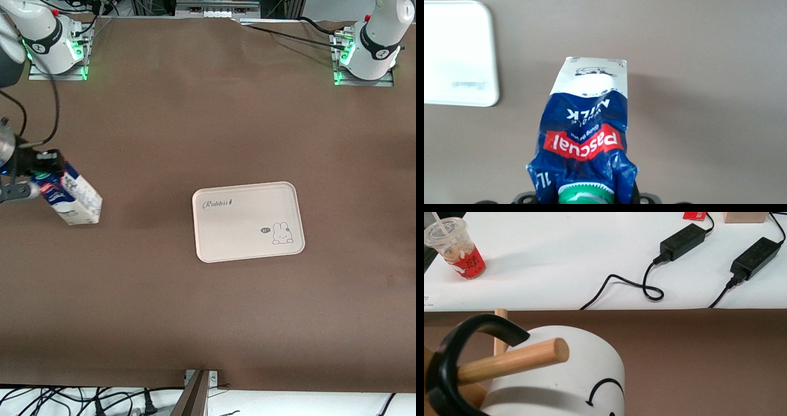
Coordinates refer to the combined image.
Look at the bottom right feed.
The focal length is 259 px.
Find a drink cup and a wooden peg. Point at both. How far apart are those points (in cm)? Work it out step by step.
Drink cup: pixel (453, 246), depth ≈ 57.6 cm
Wooden peg: pixel (514, 362), depth ≈ 10.6 cm
Gap across the image ≈ 38.0 cm
Depth gap = 57.6 - 10.6 = 47.0 cm
Distance = √(gap across the image² + depth gap²) = √(38.0² + 47.0²) = 60.4 cm
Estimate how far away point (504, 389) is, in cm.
12.8
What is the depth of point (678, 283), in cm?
56.5
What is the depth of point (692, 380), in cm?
43.2
